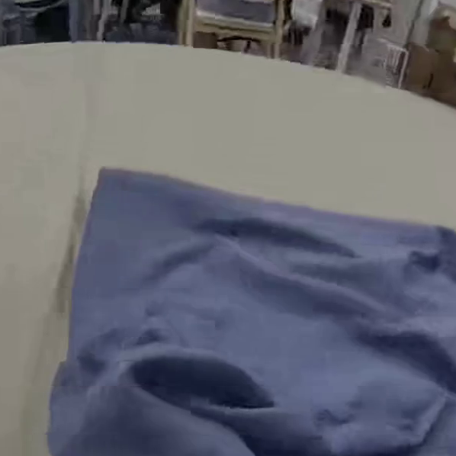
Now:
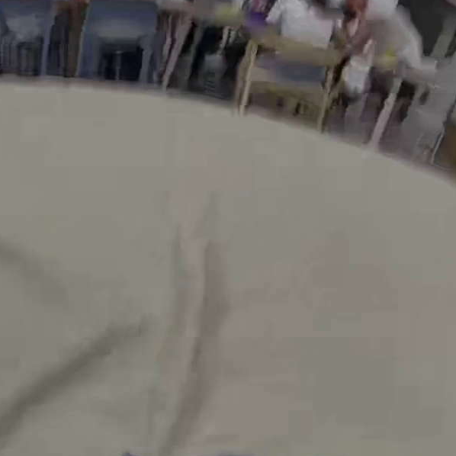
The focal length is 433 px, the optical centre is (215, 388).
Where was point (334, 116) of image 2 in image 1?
[288, 51]
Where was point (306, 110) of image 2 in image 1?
[258, 47]
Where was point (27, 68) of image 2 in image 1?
out of view
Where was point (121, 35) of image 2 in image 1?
out of view
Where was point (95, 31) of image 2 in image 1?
out of view
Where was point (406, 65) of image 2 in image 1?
out of view
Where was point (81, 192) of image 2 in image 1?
out of view
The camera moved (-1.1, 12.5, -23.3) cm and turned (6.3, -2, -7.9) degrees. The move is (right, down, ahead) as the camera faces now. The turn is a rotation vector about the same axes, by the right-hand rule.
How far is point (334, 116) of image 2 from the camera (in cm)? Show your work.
Same point in image 1: (288, 51)
Lens distortion: too large to triangulate
Depth by eye ≈ 356.0 cm
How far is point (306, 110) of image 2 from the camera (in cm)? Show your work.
Same point in image 1: (258, 47)
Lens distortion: too large to triangulate
Depth by eye ≈ 249.9 cm
